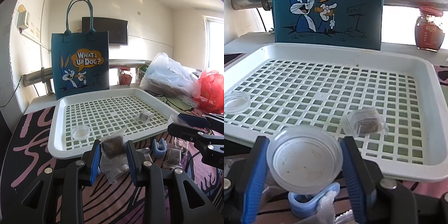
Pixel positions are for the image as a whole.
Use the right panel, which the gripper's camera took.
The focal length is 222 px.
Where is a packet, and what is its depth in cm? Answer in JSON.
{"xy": [366, 123], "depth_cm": 21.4}
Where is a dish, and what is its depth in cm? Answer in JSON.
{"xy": [235, 101], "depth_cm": 28.6}
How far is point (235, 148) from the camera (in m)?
0.230
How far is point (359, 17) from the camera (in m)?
0.462
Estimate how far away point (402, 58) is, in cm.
34.5
